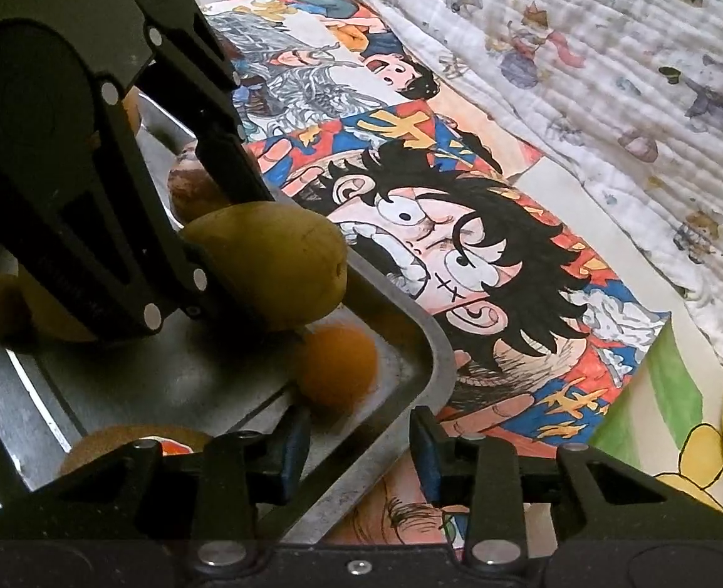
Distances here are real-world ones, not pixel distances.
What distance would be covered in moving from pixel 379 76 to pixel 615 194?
0.771ft

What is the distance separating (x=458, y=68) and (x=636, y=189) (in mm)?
197

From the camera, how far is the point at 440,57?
1.342ft

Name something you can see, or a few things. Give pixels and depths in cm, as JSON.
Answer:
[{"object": "tray", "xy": [417, 368], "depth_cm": 20.9}, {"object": "orange", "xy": [336, 365], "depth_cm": 17.1}]

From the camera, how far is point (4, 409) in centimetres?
14.4

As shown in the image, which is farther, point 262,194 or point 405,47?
point 405,47

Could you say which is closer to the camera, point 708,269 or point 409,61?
point 708,269

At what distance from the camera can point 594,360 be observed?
0.230m

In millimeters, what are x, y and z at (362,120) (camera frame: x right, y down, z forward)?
(1, -128, 330)

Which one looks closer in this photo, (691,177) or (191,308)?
(191,308)

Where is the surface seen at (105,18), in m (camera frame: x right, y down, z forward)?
(-0.073, -0.080, 0.103)

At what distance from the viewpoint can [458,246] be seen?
271 mm

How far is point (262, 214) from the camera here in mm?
178

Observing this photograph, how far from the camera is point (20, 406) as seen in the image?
0.147 m

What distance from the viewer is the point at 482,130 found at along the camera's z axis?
1.266ft

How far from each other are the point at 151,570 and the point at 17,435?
0.466 ft

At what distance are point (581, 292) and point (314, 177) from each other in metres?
0.182

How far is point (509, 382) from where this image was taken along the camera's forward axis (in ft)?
0.711
